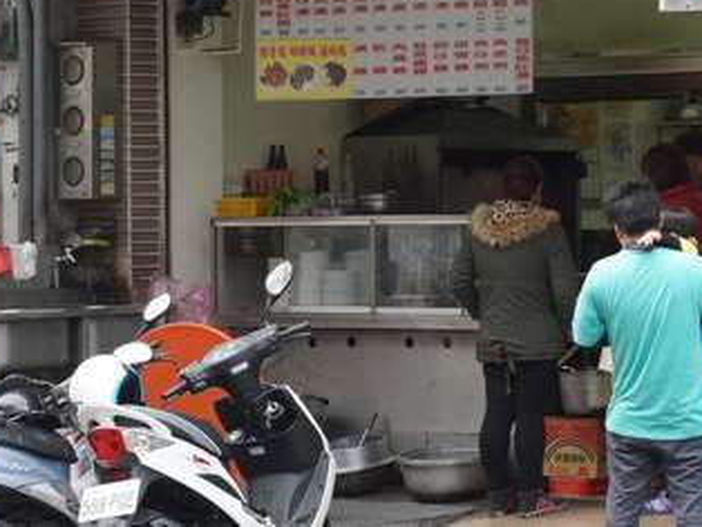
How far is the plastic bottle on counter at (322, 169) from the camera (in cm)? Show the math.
Opposite edges: (321, 147), (321, 196)
Physical span ~ 28.7 cm
Span in the image = 196 - 147 = 49 px
Focal length ~ 2340 px
Distance from the camera = focal length * physical span / span in the image = 2340 * 28.7 / 49 = 1370.6 cm
